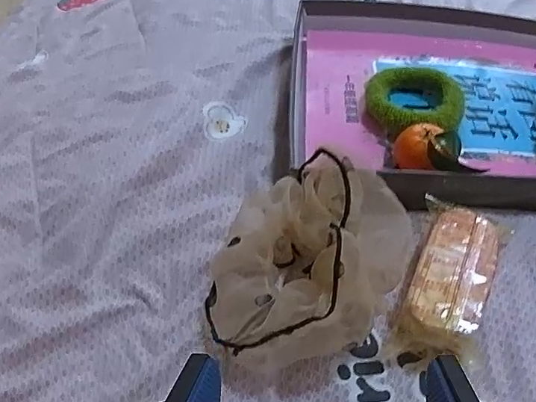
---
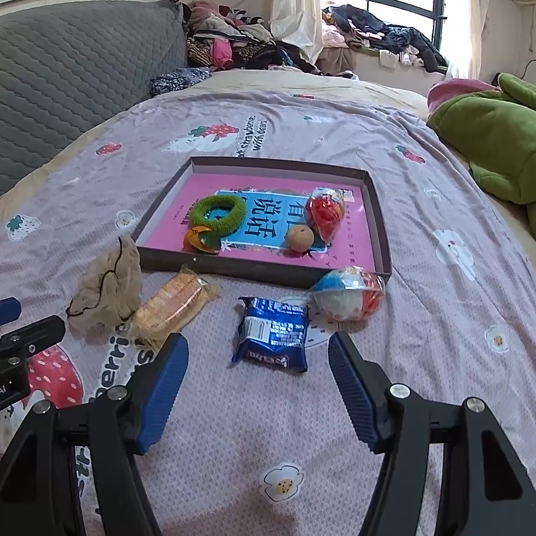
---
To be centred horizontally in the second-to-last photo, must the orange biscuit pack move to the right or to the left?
left

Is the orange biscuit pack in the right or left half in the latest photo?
left

